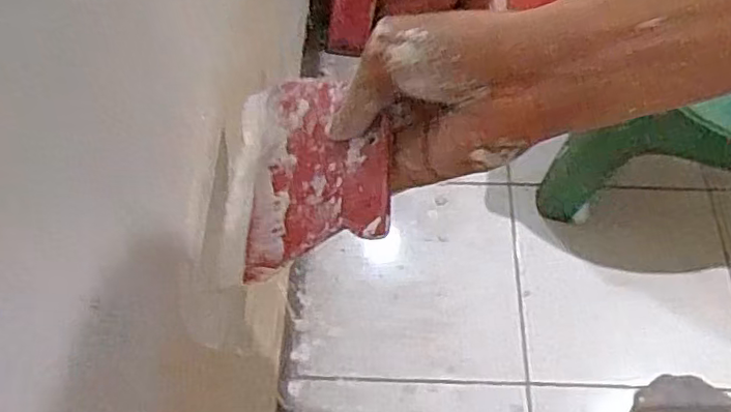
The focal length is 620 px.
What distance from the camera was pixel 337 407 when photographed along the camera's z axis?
0.79 metres

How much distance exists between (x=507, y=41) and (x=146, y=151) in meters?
0.67

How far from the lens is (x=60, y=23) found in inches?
29.84

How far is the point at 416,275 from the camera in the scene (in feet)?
2.91

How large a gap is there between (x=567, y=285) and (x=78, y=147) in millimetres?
681

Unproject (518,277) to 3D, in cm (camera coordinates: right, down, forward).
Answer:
(21.3, 10.0, 86.8)

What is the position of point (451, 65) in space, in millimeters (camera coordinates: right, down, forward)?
(37, -59, 264)

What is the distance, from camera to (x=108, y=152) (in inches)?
32.36

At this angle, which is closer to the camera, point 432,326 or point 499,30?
point 499,30

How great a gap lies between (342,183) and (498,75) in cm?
9.4

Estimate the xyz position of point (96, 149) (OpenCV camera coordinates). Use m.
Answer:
(-0.351, -0.074, 0.815)

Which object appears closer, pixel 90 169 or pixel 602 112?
pixel 602 112

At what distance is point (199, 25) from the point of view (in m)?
0.83

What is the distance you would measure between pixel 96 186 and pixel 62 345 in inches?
8.48

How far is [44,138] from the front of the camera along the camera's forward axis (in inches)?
31.24

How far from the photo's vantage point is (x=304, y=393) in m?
0.80

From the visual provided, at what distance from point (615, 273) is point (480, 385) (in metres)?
0.25

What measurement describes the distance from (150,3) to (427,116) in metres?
0.60

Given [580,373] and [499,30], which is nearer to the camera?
[499,30]

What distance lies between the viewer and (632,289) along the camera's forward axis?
0.87 m

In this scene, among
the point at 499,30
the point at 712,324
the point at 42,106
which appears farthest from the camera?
the point at 712,324

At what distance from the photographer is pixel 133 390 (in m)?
0.86

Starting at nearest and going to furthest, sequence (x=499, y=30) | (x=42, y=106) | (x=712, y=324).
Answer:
(x=499, y=30) → (x=42, y=106) → (x=712, y=324)
